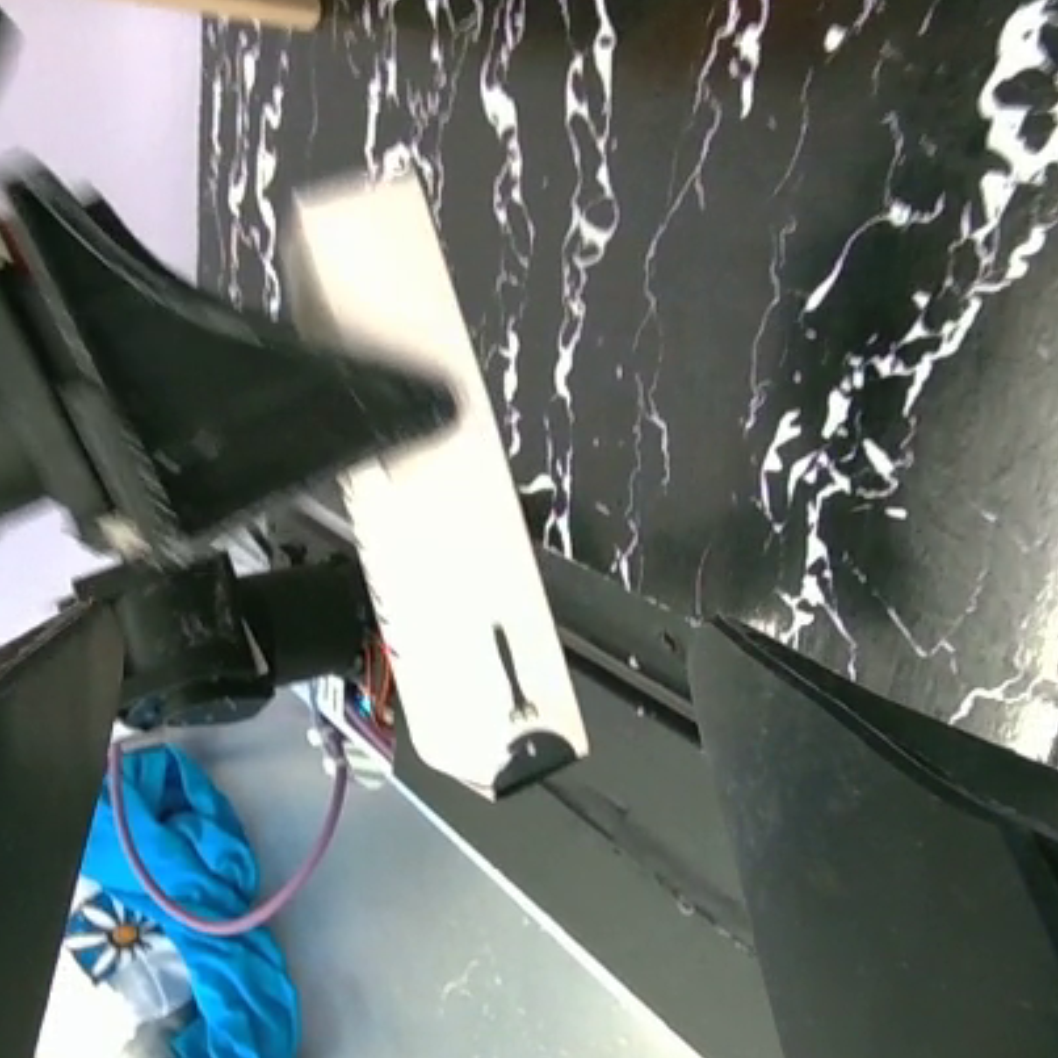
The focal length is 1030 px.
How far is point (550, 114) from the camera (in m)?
0.41
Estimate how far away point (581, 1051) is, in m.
0.45
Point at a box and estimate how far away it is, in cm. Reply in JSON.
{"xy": [437, 518], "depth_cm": 27.3}
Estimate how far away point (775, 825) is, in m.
0.12
